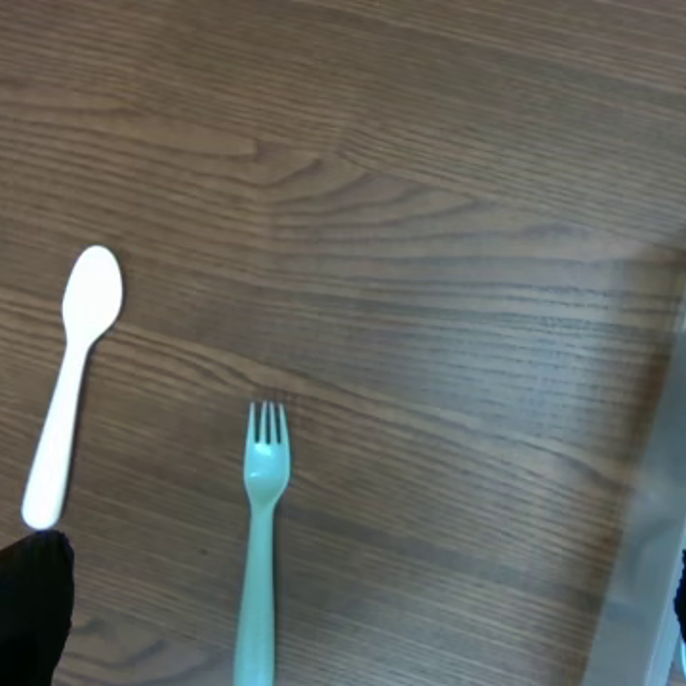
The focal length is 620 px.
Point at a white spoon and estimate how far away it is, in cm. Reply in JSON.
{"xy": [94, 288], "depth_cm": 34.7}
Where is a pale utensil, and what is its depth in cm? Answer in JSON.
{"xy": [267, 448], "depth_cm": 33.8}
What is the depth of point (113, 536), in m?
0.343
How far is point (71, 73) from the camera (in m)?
0.366
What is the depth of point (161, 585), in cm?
34.0
